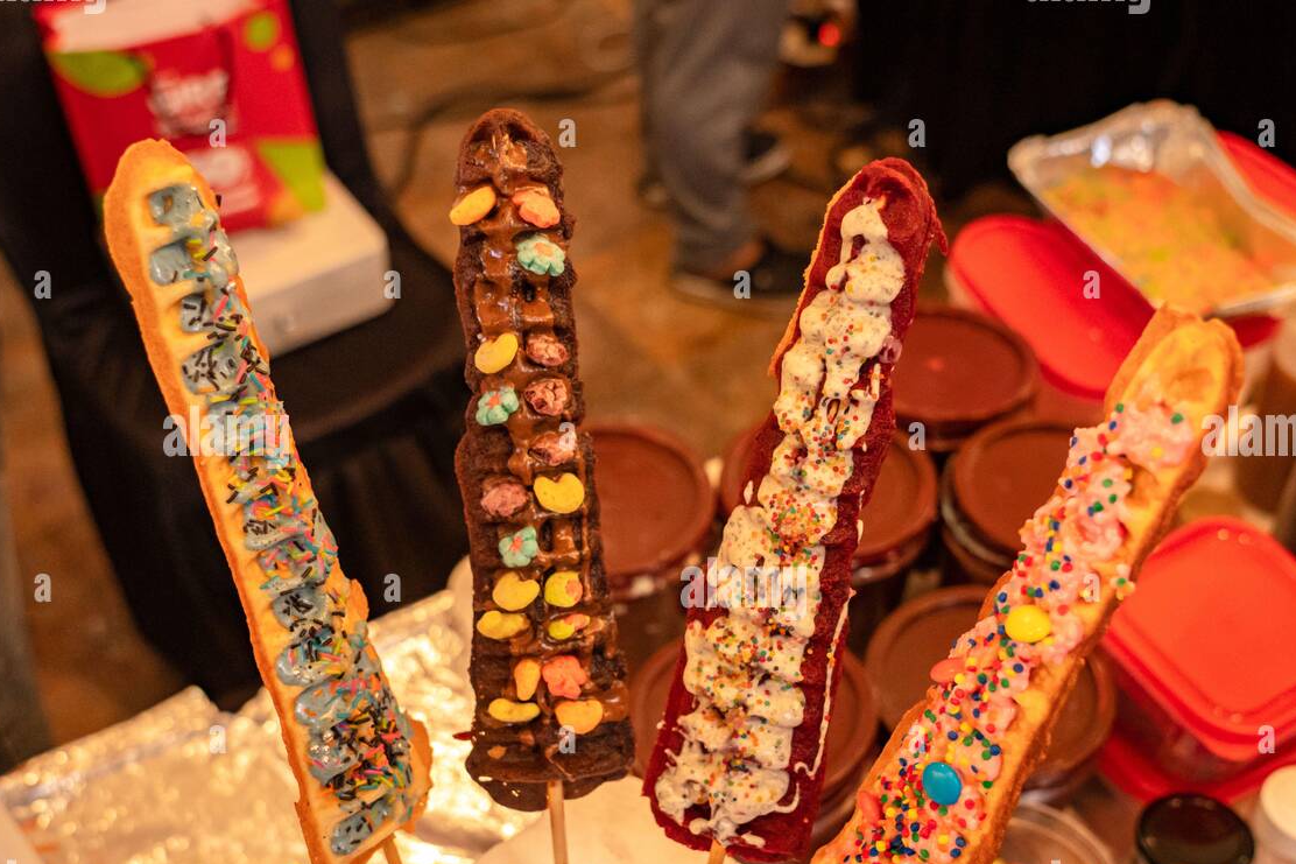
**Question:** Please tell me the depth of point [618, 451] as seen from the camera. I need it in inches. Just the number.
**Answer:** 34.4

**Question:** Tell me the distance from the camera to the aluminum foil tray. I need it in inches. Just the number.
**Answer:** 44.3

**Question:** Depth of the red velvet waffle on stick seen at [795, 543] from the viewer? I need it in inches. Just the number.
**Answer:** 22.6

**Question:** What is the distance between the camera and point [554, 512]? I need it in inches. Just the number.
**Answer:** 23.0

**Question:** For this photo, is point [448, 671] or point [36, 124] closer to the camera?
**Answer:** point [448, 671]

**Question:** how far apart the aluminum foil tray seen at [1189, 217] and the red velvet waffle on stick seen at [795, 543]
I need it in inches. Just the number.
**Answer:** 24.7

